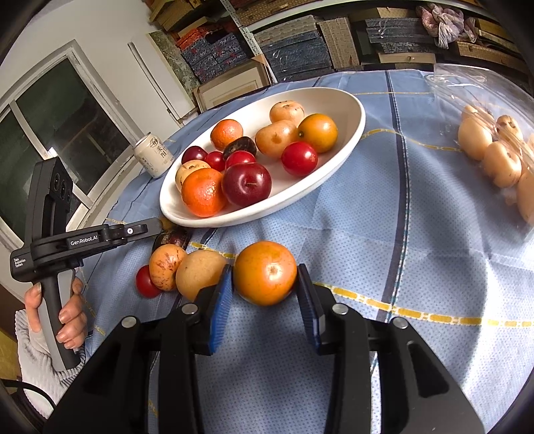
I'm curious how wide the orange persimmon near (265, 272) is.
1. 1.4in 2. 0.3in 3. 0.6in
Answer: 1
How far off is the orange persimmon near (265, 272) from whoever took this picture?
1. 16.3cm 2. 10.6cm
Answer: 2
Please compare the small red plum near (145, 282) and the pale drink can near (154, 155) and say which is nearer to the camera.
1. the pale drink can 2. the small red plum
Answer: 2
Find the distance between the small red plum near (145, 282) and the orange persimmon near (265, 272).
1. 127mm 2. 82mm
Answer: 1
